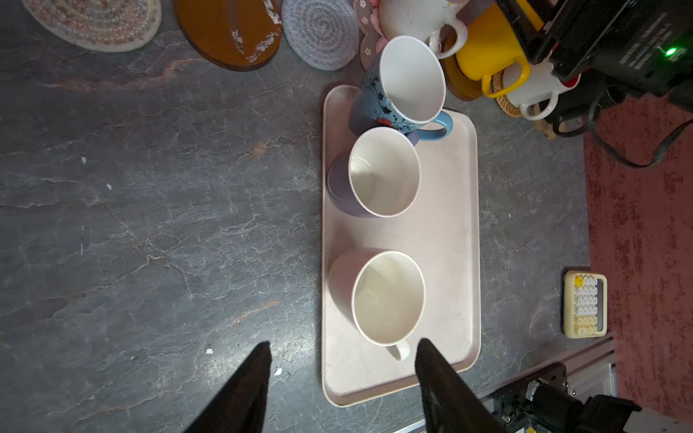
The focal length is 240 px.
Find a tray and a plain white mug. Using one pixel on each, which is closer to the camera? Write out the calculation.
Tray: pixel (434, 232), depth ~ 38.0 cm
Plain white mug: pixel (417, 18), depth ~ 30.3 cm
Compare the depths: 30.3 < 38.0
Closer to the camera: plain white mug
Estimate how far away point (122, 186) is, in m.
0.23
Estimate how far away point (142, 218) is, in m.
0.24
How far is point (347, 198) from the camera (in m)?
0.26
